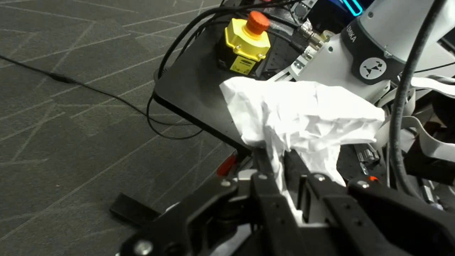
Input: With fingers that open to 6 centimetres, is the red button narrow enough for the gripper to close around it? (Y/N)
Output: Y.
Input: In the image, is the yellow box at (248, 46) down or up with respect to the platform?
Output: up
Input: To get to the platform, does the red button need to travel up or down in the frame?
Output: down
